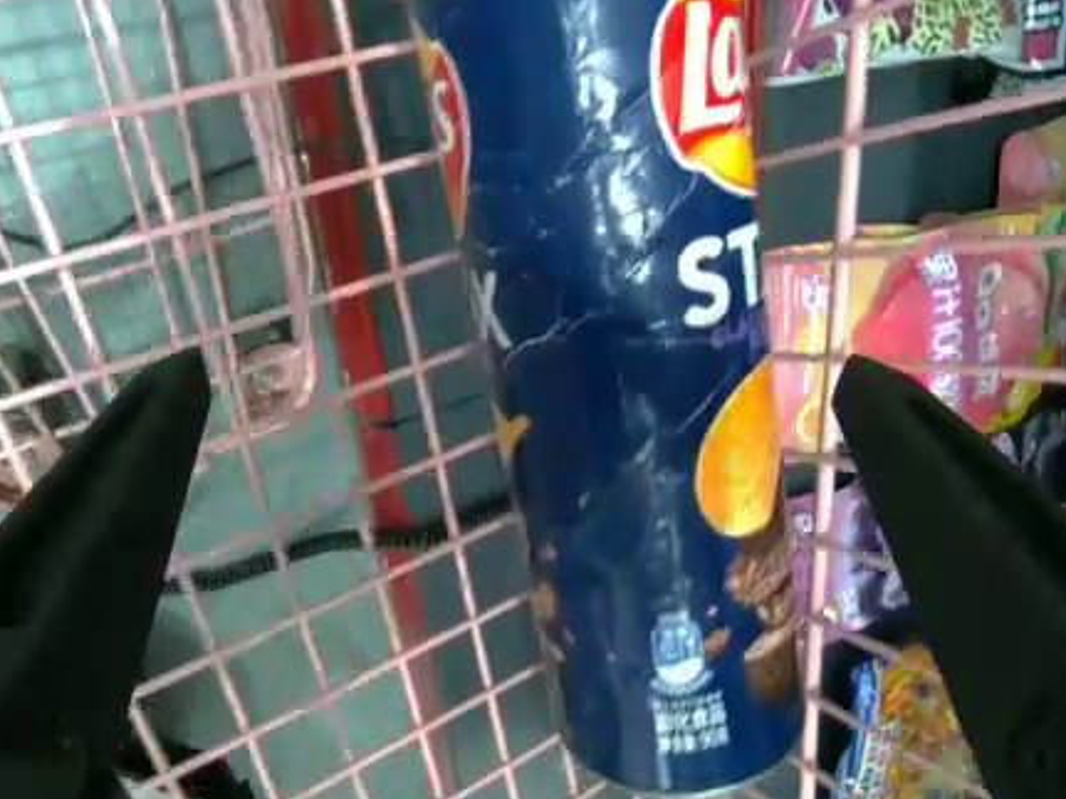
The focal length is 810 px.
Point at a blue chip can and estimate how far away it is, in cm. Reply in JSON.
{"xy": [584, 58], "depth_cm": 14.4}
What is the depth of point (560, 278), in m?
0.159
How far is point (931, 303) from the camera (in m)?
0.367
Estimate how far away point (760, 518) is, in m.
0.178
